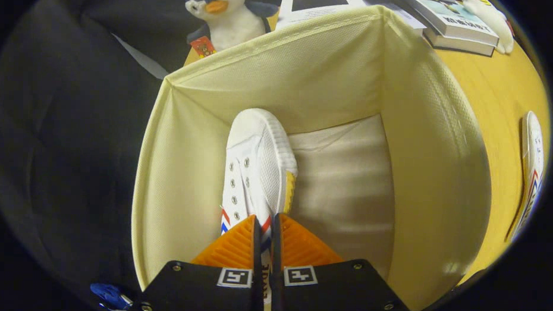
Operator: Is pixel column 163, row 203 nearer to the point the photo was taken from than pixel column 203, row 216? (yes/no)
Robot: Yes
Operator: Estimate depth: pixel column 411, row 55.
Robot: ~3.2 inches
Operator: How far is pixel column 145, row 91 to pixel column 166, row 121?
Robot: ~29.2 inches
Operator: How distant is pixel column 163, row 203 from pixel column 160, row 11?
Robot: ~29.9 inches
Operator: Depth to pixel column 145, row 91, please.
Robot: ~25.7 inches
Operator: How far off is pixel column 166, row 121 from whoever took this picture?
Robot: ~5.6 inches
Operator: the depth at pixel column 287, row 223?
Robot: ~4.8 inches
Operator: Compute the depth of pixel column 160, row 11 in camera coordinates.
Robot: ~16.2 inches
